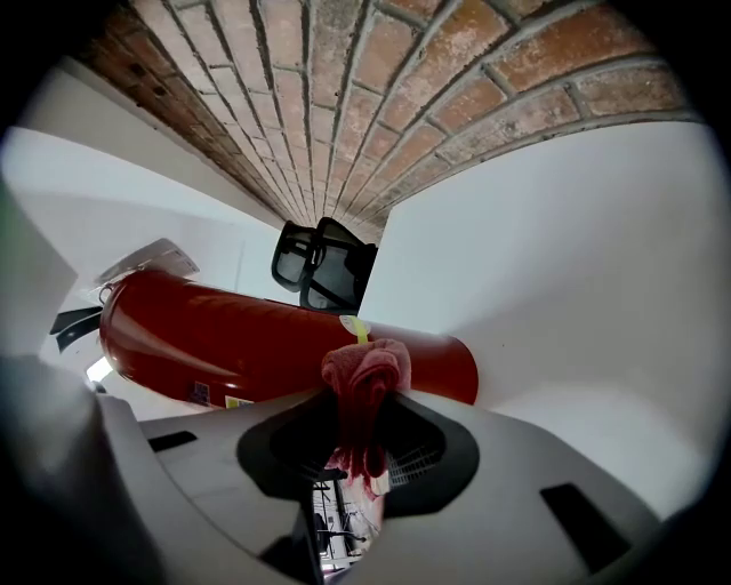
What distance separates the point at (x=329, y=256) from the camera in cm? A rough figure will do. 81
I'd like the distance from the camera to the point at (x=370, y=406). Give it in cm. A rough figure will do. 9
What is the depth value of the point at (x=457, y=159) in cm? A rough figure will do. 24
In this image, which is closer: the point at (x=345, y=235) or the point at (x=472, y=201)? point at (x=472, y=201)
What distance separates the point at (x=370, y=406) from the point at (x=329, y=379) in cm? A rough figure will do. 3
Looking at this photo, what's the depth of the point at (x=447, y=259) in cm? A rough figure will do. 28
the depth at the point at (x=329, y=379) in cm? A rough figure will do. 10
